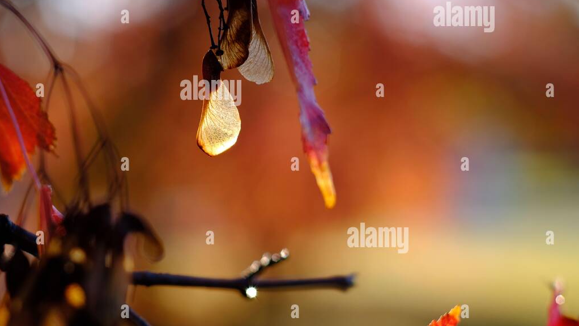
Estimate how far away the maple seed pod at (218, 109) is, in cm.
30.0
